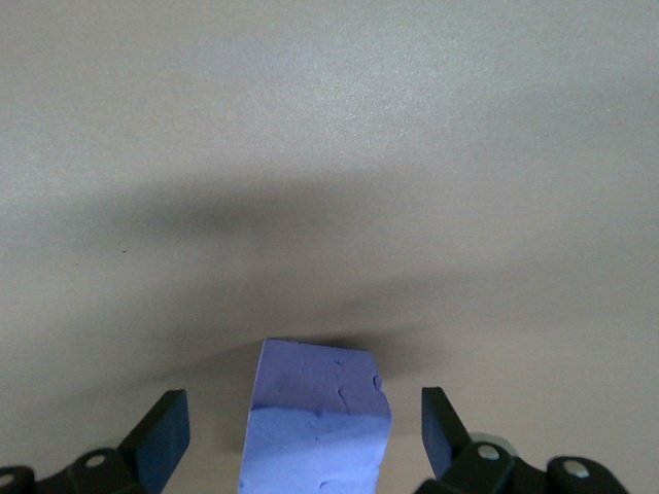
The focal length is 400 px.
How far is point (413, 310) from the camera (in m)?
0.21
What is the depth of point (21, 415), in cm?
21.7
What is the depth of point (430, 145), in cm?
19.4
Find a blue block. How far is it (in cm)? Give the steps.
Pixel: (319, 426)
Opposite edges: (249, 415), (389, 433)
Size in pixels = √((389 - 249)² + (433 - 415)²) = 141 px
True size ≈ 6.0 cm
Depth = focal length × true size / size in pixels = 400 × 6.0 / 141 = 17.0 cm
